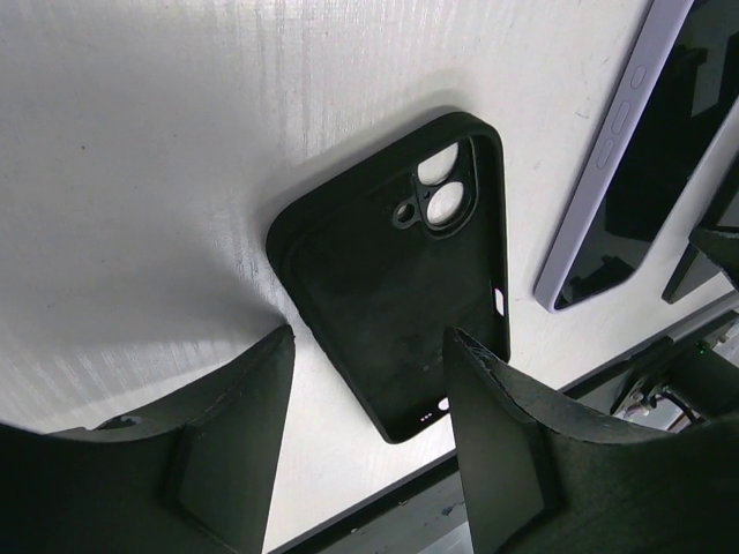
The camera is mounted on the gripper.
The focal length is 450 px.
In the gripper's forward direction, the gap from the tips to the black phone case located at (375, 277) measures 1.3 cm.
